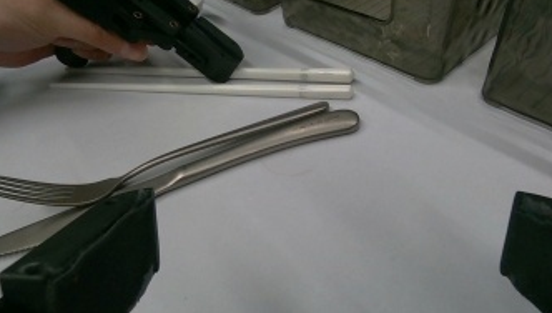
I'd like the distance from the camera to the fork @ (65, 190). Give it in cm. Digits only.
21.4
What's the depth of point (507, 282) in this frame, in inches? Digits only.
5.3
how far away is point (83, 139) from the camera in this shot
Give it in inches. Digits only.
10.1
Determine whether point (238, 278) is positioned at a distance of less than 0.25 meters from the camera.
yes
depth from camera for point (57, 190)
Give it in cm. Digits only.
21.5
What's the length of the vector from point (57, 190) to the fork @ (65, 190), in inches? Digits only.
0.2
